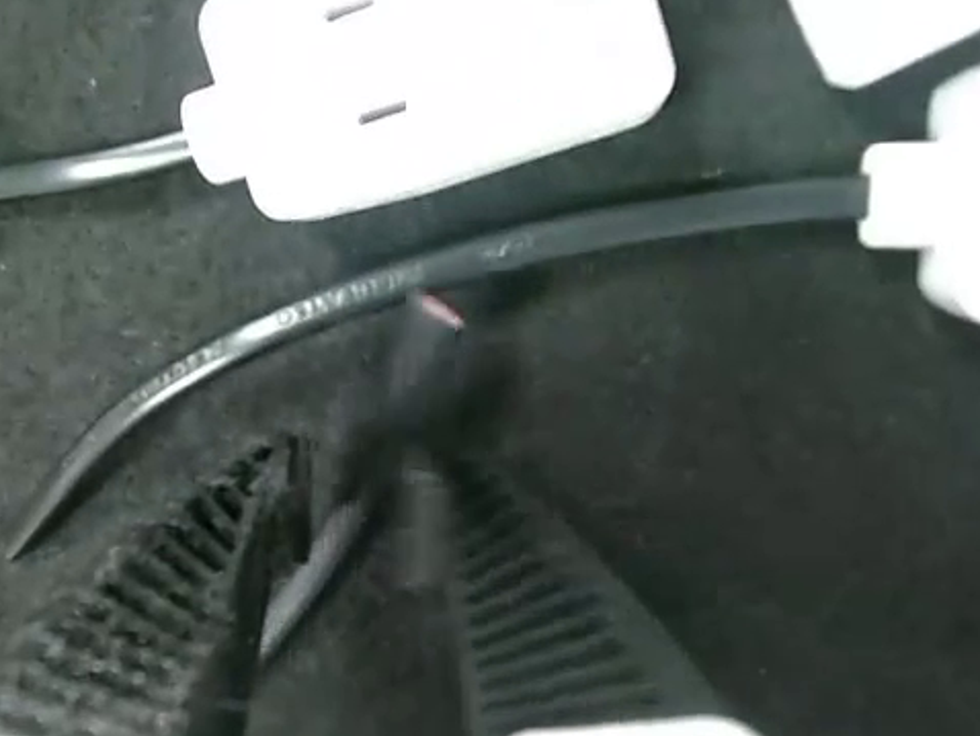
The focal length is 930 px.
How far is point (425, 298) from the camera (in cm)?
11.9
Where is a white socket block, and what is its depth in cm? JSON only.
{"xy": [429, 46], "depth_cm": 9.7}
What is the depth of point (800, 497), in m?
0.12
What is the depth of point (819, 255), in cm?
11.2
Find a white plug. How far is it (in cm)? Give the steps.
Location: (962, 230)
Opposite edges: (952, 78), (952, 312)
Size in pixels = 312 - 78 = 234 px
Physical size: about 2.6 cm
Depth = focal length * physical size / size in pixels = 930 * 2.6 / 234 = 10.3 cm
